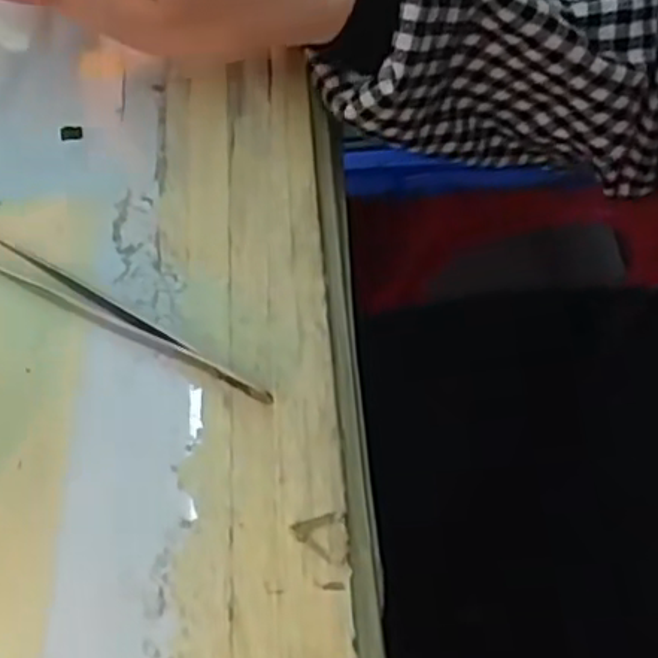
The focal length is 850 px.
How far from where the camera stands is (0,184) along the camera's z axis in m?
0.294

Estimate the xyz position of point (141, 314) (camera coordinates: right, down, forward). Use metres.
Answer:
(-0.064, -0.005, 0.277)

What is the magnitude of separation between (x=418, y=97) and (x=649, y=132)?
10.1 cm

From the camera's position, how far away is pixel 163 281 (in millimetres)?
283

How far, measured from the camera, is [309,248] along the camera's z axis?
0.295 metres

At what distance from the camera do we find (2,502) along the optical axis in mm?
245

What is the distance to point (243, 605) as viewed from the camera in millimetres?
242

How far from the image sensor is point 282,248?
0.296 metres

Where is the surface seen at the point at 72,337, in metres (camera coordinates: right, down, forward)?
(-0.086, 0.003, 0.269)

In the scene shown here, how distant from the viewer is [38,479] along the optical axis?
0.249 meters

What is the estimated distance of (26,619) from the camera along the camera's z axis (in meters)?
0.232

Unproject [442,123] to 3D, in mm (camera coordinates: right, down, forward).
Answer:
(41, -81, 339)

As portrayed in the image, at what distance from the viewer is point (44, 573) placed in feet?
0.780
